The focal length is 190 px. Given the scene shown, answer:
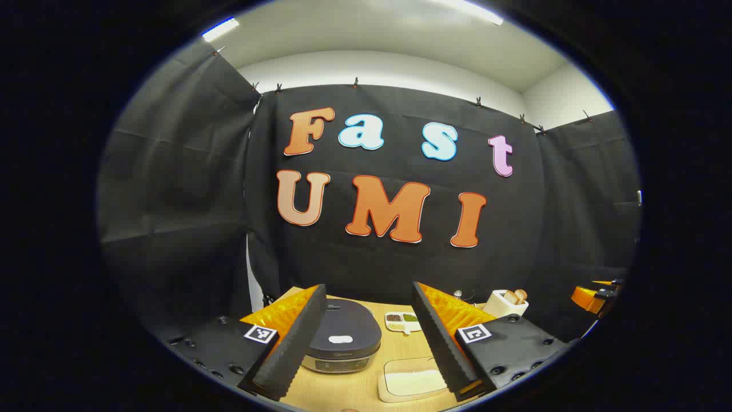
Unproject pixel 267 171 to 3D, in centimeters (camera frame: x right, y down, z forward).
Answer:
(-59.3, -25.6, 96.5)

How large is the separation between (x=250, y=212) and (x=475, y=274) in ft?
4.457

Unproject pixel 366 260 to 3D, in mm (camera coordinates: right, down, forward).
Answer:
(4, 289, 867)

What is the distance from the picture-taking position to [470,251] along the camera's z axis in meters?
0.812

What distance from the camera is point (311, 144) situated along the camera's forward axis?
3.008ft

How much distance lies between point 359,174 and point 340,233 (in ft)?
1.113

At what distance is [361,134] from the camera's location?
89.2cm

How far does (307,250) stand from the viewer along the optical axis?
0.904 metres

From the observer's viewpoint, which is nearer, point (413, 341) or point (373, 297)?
point (413, 341)

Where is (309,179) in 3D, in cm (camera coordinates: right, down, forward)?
(-29.3, -17.0, 90.6)

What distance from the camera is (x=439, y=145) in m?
0.845

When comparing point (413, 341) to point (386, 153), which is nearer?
point (413, 341)

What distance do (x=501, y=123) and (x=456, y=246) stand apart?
3.085 ft

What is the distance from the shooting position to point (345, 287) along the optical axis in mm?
881

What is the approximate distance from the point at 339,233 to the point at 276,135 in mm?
767

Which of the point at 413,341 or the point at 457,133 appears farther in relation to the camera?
the point at 457,133

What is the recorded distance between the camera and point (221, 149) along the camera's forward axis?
0.716 m

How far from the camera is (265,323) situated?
7.3 centimetres

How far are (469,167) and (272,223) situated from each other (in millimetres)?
1173

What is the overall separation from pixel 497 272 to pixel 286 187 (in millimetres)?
1304

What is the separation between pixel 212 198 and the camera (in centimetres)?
69.5
